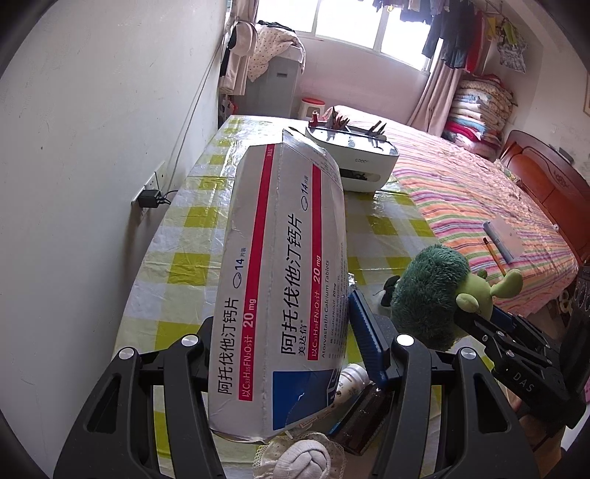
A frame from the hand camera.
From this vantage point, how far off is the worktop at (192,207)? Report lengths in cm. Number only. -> 38.5
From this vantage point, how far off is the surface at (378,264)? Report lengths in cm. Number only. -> 35.9
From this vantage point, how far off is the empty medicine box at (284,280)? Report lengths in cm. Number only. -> 8.1
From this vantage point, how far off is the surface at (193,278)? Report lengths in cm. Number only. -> 28.6
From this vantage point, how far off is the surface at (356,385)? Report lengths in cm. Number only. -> 19.3
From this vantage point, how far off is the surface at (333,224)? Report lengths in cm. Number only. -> 11.6
